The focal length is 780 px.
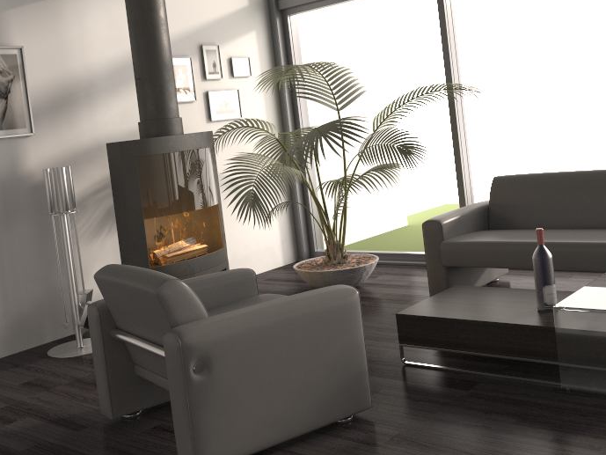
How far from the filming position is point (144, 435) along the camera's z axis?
333 cm

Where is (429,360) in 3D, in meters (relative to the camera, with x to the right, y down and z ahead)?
(0.61, 0.64, 3.90)

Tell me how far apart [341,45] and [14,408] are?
4892mm

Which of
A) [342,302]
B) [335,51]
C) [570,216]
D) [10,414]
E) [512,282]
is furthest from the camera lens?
[335,51]

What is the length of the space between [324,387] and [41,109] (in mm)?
2961

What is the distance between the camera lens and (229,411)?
2865 millimetres

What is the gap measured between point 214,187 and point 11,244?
1355 millimetres

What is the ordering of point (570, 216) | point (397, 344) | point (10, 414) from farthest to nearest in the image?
point (570, 216) → point (397, 344) → point (10, 414)

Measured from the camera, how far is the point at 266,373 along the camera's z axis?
295 centimetres

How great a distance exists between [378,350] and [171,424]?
47.8 inches

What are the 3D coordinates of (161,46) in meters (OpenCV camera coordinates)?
(-0.92, -1.17, 4.94)

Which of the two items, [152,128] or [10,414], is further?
[152,128]

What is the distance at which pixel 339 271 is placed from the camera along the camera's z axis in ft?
17.8

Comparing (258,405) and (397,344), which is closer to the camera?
(258,405)

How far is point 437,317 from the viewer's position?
3.70 m

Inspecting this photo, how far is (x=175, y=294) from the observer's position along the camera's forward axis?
2888 mm

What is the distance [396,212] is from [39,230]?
4205 mm

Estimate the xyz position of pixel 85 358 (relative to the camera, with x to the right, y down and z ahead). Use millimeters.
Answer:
(-1274, 765, 4598)

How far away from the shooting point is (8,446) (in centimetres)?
336

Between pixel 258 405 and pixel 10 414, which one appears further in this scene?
pixel 10 414

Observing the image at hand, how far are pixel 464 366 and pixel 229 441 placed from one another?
1.35 m

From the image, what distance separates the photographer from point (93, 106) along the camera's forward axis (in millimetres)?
5319

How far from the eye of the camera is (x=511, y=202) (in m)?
5.12
